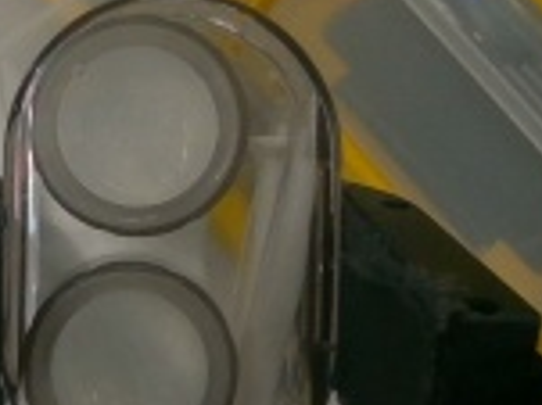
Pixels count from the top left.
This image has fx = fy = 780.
Question: Tell me the distance from the viewpoint to the spot at pixel <23, 277>. (in meters) Round it. Format: JSON
Answer: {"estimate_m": 0.08}

Question: Check whether the distance from the camera to the spot at pixel <55, 385> exceeds 0.1 meters. Format: JSON
Answer: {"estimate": false}

Question: What's nearer the camera in this picture, the spot at pixel <389, 148> or the spot at pixel <385, 1>? Format: JSON
Answer: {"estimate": "spot at pixel <385, 1>"}

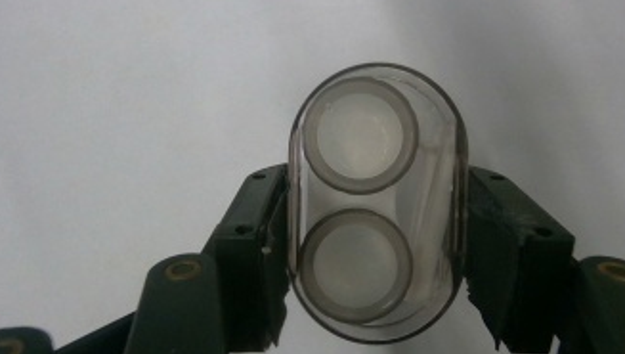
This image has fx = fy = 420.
Question: Tell me the distance from the viewpoint to the spot at pixel <610, 249>. (in meters) Round it. Format: JSON
Answer: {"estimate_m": 0.14}

Question: Check whether the distance from the camera to the spot at pixel <21, 60> exceeds 0.26 meters. Format: JSON
Answer: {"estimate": false}

Question: What's nearer the camera in this picture, the spot at pixel <545, 309> or the spot at pixel <230, 14>? Format: JSON
Answer: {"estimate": "spot at pixel <545, 309>"}

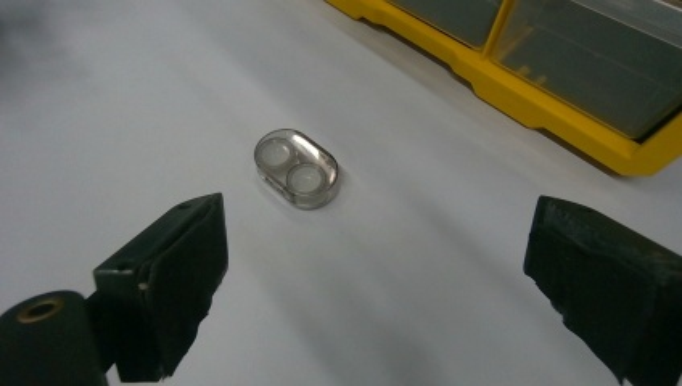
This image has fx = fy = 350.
Question: Tell me the distance from the viewpoint to the case at pixel <296, 169>. (in meters) Round it. Format: JSON
Answer: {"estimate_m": 0.23}

Question: Check whether the distance from the camera to the spot at pixel <491, 45> exceeds 0.5 meters. Format: JSON
Answer: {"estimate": false}

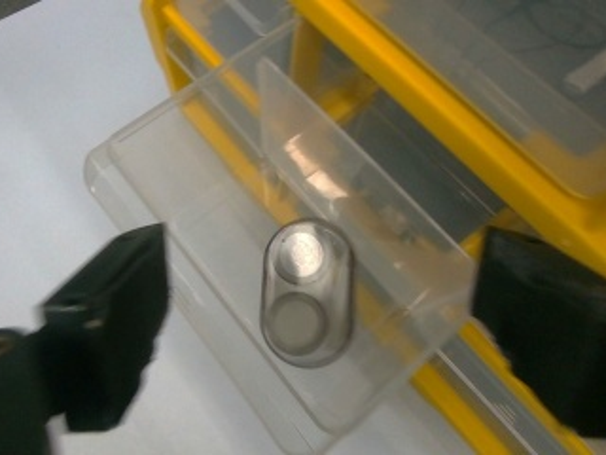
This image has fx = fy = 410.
Question: Tell me the distance from the viewpoint to the spot at pixel <112, 292>. (in meters) Round it. Format: JSON
Answer: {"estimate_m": 0.07}

Question: Check whether the distance from the camera to the spot at pixel <163, 366> exceeds 0.22 meters. Format: JSON
Answer: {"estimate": true}

